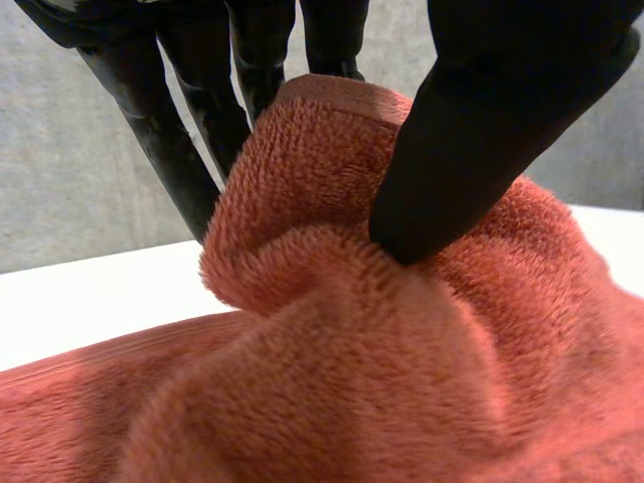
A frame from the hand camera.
[INFO] point-to-point distance the spot at x=426, y=62–the spot at x=612, y=195 (centimeters): 78.0
[INFO] distance from camera to the spot at x=426, y=62 (centimeters): 76.4
[INFO] front-most of the spot at x=612, y=195, the spot at x=1, y=325: spot at x=1, y=325
